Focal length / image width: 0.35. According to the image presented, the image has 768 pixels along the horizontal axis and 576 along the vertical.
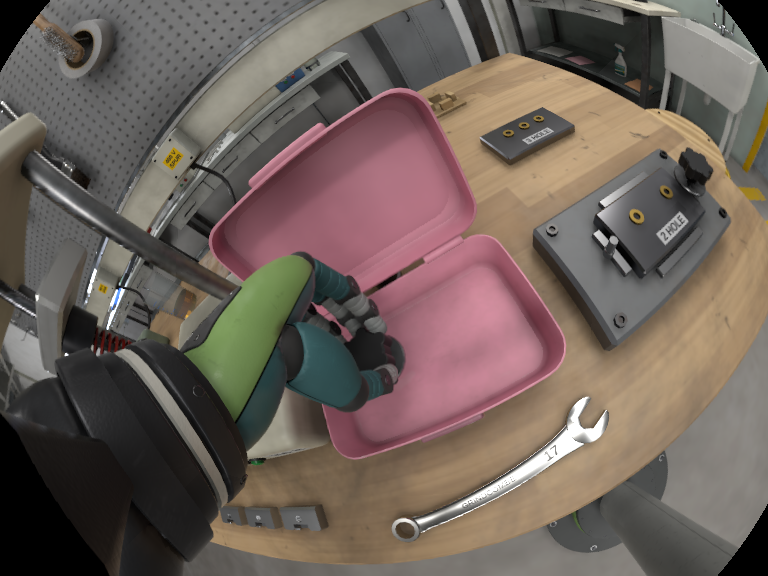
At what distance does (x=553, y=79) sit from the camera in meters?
0.32

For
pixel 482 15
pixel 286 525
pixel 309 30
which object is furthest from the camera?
pixel 482 15

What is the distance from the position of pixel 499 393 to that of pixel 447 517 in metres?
0.12

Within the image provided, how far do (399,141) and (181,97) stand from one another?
48.9 cm

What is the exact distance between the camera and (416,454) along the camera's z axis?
20.9cm

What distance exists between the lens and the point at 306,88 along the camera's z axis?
4.184 ft

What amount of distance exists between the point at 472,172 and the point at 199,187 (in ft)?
6.45

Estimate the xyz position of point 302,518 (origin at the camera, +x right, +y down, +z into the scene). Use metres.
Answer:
(-0.090, 0.256, 0.206)

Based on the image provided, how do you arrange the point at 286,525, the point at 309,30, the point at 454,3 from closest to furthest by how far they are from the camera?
1. the point at 286,525
2. the point at 309,30
3. the point at 454,3

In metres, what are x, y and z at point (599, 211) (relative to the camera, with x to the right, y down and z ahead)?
(0.192, -0.068, 0.175)

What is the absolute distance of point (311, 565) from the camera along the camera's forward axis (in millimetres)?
853

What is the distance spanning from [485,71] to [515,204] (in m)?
0.42

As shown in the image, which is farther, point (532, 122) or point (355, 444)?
point (532, 122)

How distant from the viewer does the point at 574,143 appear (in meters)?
0.26

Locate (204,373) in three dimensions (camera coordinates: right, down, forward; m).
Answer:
(-0.053, 0.025, 0.063)

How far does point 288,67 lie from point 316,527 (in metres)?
0.72

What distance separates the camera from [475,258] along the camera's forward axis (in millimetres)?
248

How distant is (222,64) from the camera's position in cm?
31.2

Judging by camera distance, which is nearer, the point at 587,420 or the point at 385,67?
the point at 587,420

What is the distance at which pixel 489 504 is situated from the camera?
159mm

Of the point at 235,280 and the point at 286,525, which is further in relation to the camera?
the point at 235,280

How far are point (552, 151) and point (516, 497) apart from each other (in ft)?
1.27

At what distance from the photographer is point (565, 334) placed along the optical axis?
0.630 ft
